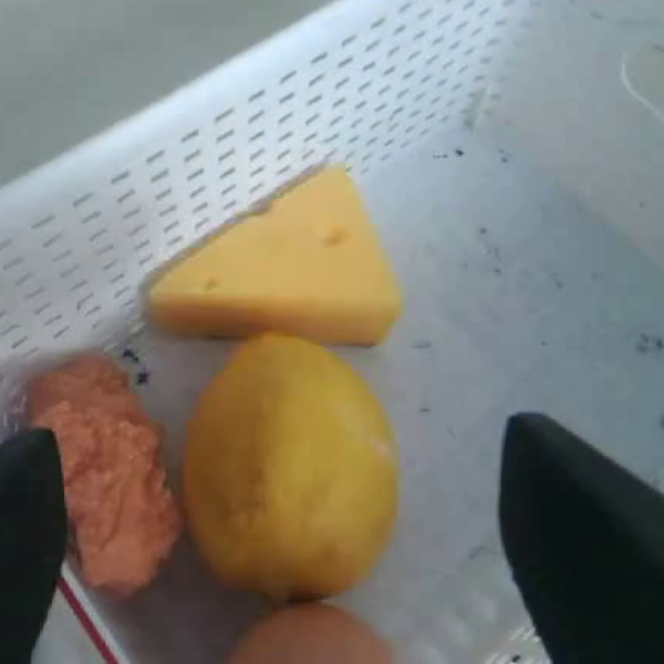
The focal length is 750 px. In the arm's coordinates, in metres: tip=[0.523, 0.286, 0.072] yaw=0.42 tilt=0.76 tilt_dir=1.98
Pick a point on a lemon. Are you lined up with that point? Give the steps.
Lemon: pixel (291, 456)
Going straight down, the gripper lands at: (268, 508)
Error right in the picture ~ 0.005 m
Error up in the picture ~ 0.011 m
Picture right, in the arm's axes = (cos(yaw), sin(yaw)) = (cos(0.42), sin(0.42)) = (0.913, 0.408)
Picture up, in the arm's axes = (-sin(yaw), cos(yaw)) = (-0.408, 0.913)
Move = error right * picture right + error up * picture up = 0.005 * (0.913, 0.408) + 0.011 * (-0.408, 0.913) = (0.000, 0.012) m
Goal = tip + move = (0.523, 0.286) + (0.000, 0.012) = (0.523, 0.298) m
Distance to move = sqrt(0.000**2 + 0.012**2) = 0.012 m
Lined up (within 0.02 m)? 0.012 < 0.02, so yes
